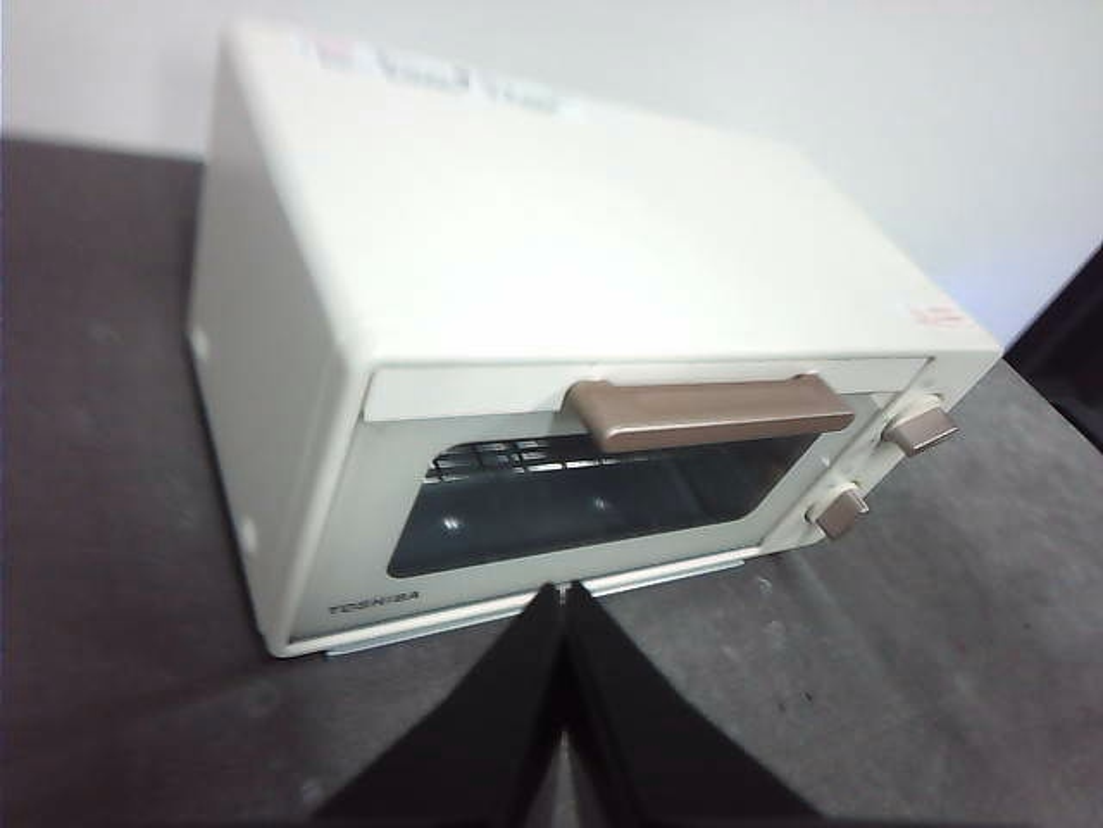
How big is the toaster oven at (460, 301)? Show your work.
True size ≈ 39.4 cm
Edges: (195, 360), (860, 214)
Apparent size = √((860 - 195)² + (360 - 214)²) = 681 px
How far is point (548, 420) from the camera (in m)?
0.292
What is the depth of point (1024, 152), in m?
1.004
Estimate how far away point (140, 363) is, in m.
0.461
